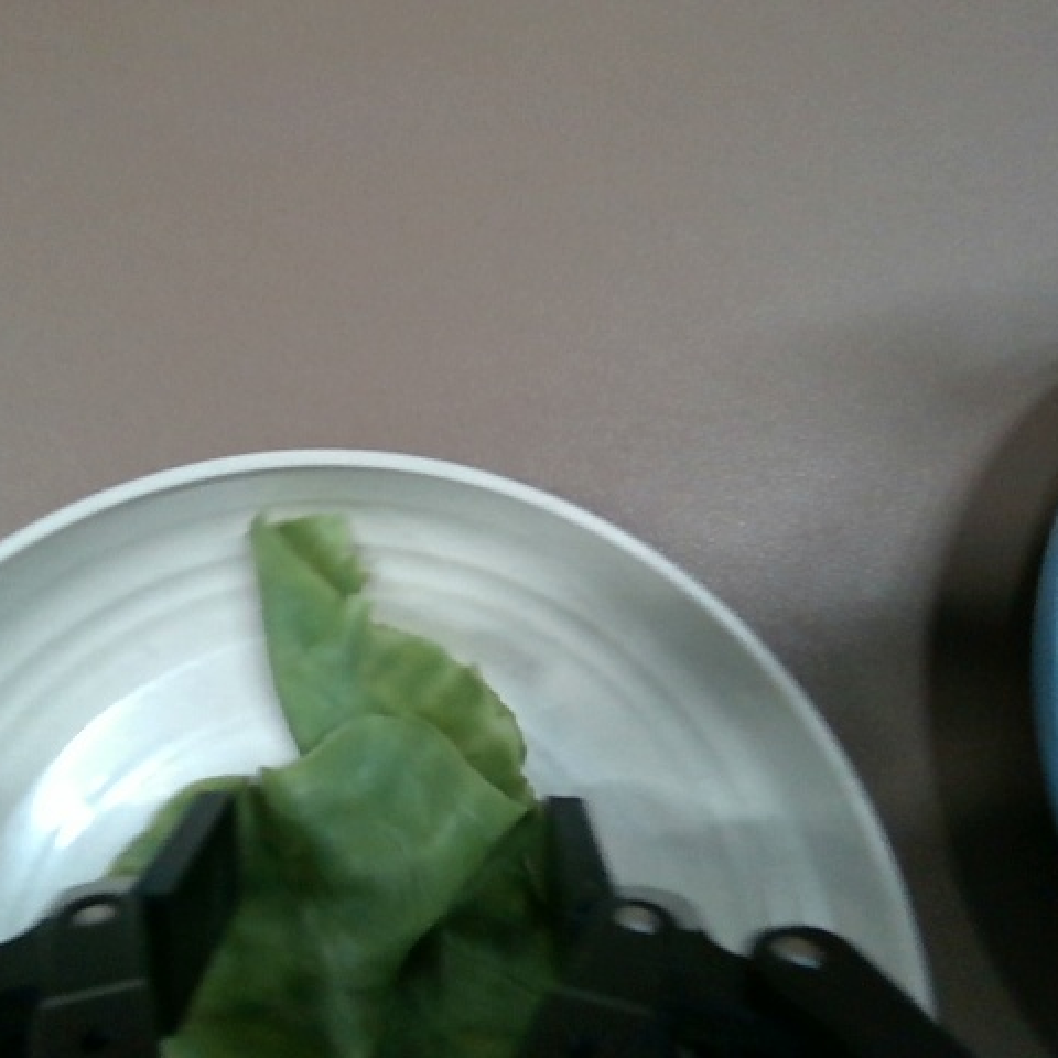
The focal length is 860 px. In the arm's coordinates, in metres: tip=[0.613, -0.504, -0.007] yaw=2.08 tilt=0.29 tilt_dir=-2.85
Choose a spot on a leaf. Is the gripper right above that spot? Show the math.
Leaf: at (375, 772)
Going straight down, the gripper lands at: (391, 861)
Offset right in the image ≈ -0.003 m
Offset up in the image ≈ 0.020 m
Image right, in the arm's axes = (cos(yaw), sin(yaw)) = (cos(2.08), sin(2.08)) = (-0.487, 0.873)
Image up, in the arm's axes = (-sin(yaw), cos(yaw)) = (-0.873, -0.487)
Move = offset right × image right + offset up × image up = -0.003 × (-0.487, 0.873) + 0.020 × (-0.873, -0.487) = (-0.016, -0.012) m
Goal = tip + move = (0.613, -0.504) + (-0.016, -0.012) = (0.597, -0.516) m
Length of the move = √((-0.016)² + (-0.012)²) = 0.02000 m
Lined up (within 0.02 m)? 0.02000 ≥ 0.02, so no
